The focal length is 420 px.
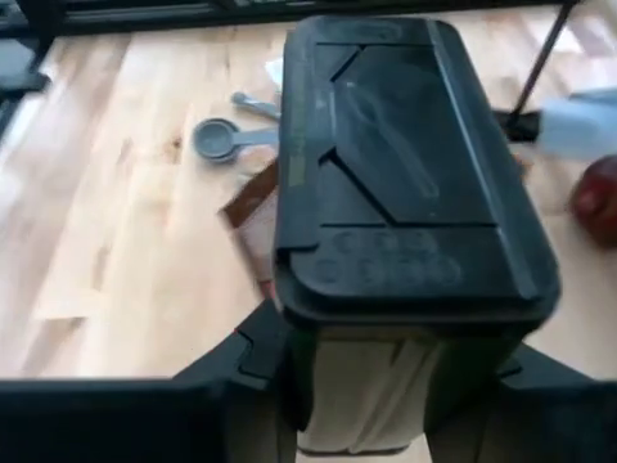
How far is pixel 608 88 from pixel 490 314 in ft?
1.613

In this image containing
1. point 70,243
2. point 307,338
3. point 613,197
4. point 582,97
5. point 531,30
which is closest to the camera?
point 307,338

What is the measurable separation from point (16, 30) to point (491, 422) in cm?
65.5

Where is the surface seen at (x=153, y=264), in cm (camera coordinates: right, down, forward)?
(-12.1, 2.6, 32.9)

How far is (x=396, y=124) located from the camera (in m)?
0.066

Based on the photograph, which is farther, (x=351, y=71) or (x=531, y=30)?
(x=531, y=30)

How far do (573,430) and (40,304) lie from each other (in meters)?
0.356

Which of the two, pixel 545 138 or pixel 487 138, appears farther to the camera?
pixel 545 138

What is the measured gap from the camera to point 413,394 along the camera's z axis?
0.223 feet

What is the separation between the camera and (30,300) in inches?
12.48

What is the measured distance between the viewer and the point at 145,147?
0.404 meters

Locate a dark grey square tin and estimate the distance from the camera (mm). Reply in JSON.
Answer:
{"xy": [400, 167], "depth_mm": 61}

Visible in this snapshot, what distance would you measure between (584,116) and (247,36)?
373 millimetres

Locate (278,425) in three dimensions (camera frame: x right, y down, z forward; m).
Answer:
(-0.005, 0.030, 0.064)

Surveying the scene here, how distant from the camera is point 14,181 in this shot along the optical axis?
387 mm

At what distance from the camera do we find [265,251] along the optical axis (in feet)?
0.782

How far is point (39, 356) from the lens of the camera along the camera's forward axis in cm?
29.1

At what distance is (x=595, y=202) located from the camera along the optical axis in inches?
11.53
